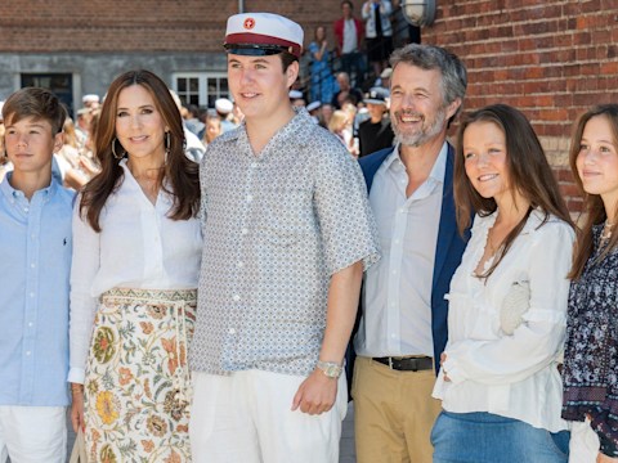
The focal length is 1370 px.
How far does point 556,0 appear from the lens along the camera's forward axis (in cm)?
740

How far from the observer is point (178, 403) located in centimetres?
482

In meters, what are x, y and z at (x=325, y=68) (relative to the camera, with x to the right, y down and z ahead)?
(0.33, -3.34, 28.14)

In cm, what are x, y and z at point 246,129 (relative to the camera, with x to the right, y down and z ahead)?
(-21, -35, 463)

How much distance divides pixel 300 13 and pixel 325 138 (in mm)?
26862

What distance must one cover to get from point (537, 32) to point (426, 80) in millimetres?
3058

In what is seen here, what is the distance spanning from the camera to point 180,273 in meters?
4.83

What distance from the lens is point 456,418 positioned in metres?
4.27

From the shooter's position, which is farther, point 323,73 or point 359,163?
point 323,73

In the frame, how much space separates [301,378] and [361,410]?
0.43 metres

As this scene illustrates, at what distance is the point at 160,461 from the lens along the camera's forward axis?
4.81 metres

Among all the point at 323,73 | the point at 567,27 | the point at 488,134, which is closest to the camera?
the point at 488,134

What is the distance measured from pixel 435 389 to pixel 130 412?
44.4 inches

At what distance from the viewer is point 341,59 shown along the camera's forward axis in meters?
27.1

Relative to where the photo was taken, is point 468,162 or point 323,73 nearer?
point 468,162

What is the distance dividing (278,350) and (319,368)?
0.48 feet

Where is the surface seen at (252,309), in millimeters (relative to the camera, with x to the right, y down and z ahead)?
(-182, 253, 4460)

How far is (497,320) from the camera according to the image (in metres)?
4.19

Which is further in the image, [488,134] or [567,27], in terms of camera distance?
[567,27]

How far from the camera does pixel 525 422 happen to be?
416 centimetres

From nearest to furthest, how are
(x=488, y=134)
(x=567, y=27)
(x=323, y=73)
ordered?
(x=488, y=134), (x=567, y=27), (x=323, y=73)

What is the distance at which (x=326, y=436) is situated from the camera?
4.51 m

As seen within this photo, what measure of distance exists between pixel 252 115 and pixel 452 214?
0.75 meters
